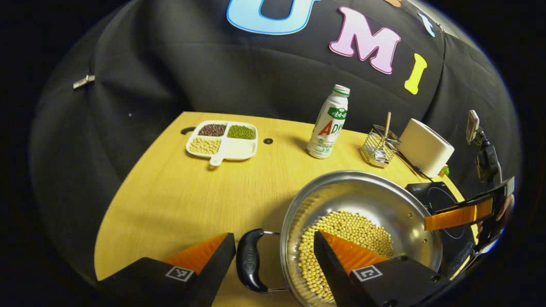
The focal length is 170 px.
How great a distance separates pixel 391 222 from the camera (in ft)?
0.76

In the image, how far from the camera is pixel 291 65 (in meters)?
0.52

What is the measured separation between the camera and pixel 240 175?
30.6 cm

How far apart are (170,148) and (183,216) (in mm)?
205

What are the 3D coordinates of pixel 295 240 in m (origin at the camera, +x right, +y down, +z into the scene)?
(0.031, 0.139, 0.201)

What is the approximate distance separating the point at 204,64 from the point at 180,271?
0.61 metres

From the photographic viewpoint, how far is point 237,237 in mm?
199

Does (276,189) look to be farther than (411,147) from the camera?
No

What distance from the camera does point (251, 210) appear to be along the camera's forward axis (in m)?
0.24

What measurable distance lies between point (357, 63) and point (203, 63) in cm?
59.8

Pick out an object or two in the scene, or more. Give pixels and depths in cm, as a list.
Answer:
- pot (359, 218): 25.3 cm
- table (174, 198): 23.0 cm
- bottle (328, 122): 34.8 cm

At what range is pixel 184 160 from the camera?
1.018ft

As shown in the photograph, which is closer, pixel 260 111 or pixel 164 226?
pixel 164 226

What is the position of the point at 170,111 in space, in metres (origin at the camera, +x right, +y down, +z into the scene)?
(-0.387, -0.185, 0.524)

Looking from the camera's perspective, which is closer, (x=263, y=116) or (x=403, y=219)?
(x=403, y=219)

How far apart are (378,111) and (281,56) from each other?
0.56m

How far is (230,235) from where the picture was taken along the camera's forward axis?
13.3cm

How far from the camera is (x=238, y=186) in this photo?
284 millimetres
